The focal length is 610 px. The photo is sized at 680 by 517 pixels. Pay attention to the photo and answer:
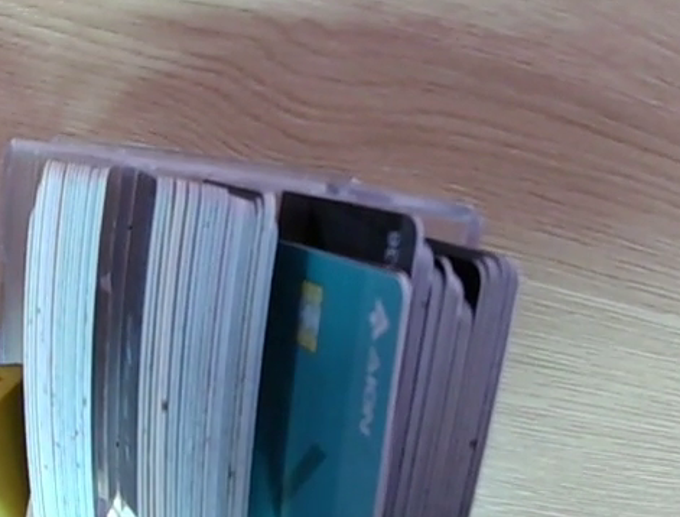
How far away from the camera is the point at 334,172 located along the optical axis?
0.156m

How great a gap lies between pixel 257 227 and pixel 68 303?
0.141 ft

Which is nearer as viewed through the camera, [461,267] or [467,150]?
[461,267]

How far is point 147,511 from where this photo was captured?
0.315ft

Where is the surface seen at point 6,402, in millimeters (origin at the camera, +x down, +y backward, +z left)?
(30, -113, 73)

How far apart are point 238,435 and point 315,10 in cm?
11.0

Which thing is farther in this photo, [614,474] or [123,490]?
[614,474]

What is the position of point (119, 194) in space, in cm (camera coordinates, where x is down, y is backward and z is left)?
(-1.1, -10.4, 4.0)

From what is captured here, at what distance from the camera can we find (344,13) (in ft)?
0.495

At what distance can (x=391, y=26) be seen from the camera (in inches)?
5.92

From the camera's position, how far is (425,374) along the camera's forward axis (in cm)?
7.9

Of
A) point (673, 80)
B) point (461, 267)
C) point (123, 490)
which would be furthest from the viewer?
point (673, 80)

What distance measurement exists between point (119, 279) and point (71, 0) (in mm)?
105

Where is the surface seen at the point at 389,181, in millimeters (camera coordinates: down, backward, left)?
(-20, -155, -12)

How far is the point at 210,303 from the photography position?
9.3 centimetres

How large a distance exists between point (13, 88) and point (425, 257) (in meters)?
0.149

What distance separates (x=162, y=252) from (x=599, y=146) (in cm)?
11.6

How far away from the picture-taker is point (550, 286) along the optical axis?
6.06 inches

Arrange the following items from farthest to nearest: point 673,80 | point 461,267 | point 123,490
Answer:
1. point 673,80
2. point 123,490
3. point 461,267

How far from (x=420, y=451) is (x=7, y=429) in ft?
0.294

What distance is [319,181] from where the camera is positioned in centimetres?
15.4

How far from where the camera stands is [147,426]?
0.309 ft

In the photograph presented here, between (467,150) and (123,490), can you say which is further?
(467,150)
